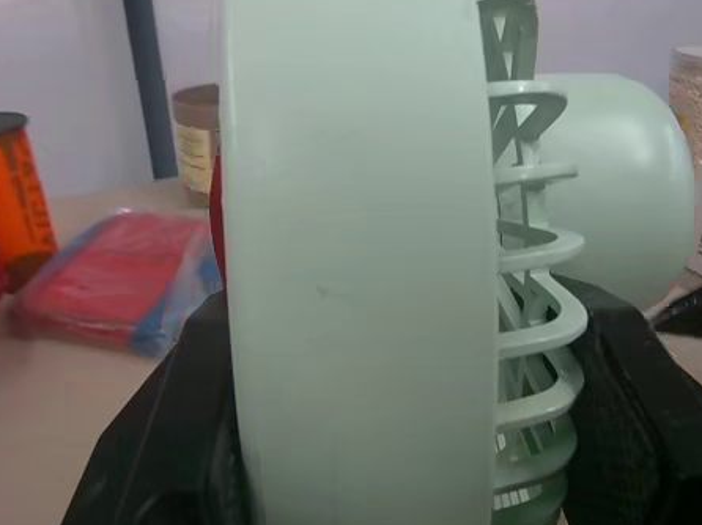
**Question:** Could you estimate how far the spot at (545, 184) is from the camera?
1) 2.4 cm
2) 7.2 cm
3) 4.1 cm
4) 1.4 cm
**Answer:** 2

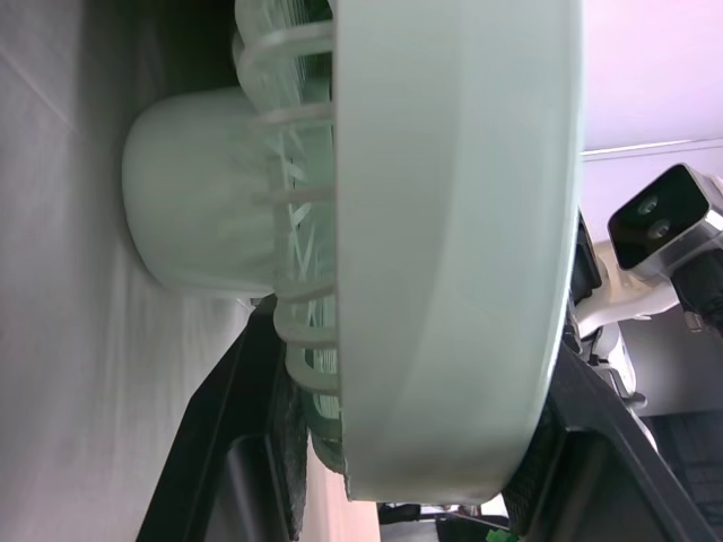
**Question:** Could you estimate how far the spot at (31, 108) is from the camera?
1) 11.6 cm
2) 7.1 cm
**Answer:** 2

